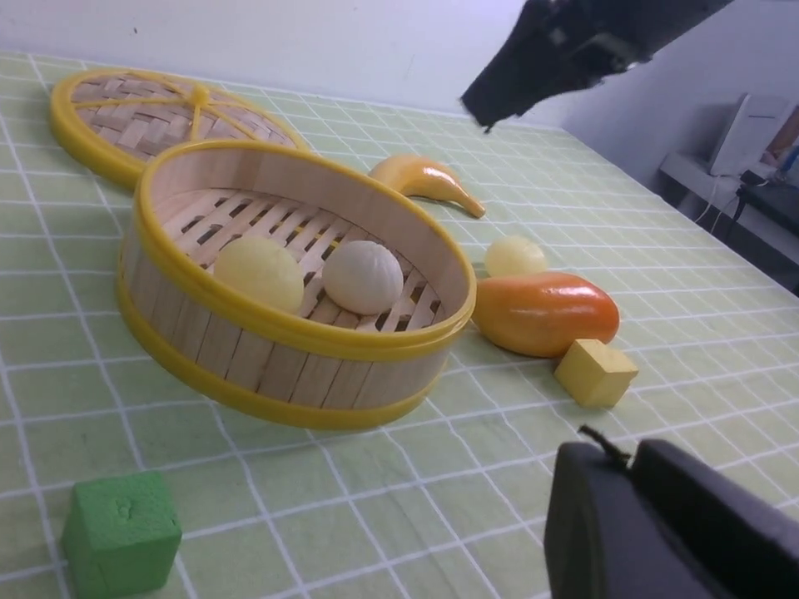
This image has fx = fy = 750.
(1) Suppose the mango near (542, 310) gets towed away from the green cube near (124, 529). Which side of the mango near (542, 310) is at the back, right or left?
Solution: Left
(2) If the image were flipped top-to-bottom, would the mango near (542, 310) lie to the right or left of the green cube near (124, 529)?
Solution: Right
(3) If the picture were flipped upside down, would the mango near (542, 310) be below the green cube near (124, 529)?
Solution: Yes
(4) Pulled directly away from the camera, would the mango near (542, 310) lead the way ahead of the green cube near (124, 529)?
Solution: Yes
